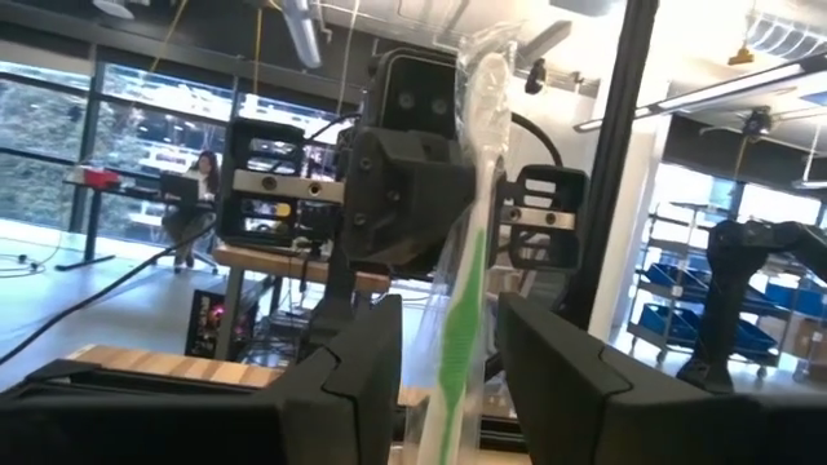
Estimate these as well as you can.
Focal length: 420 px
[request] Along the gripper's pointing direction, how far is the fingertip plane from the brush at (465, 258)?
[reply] Approximately 0.020 m.
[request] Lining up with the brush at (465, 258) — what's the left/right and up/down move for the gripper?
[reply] Right 0.005 m; up 0.006 m.
